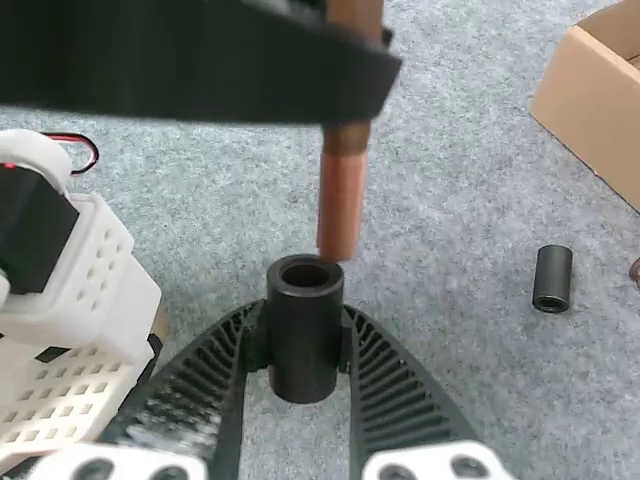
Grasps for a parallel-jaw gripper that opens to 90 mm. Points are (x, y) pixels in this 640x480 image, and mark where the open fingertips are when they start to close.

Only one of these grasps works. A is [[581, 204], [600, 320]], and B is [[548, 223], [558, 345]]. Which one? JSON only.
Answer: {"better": "B", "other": "misses"}

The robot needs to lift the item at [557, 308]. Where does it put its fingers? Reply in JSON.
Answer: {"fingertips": [[512, 268], [587, 289]]}

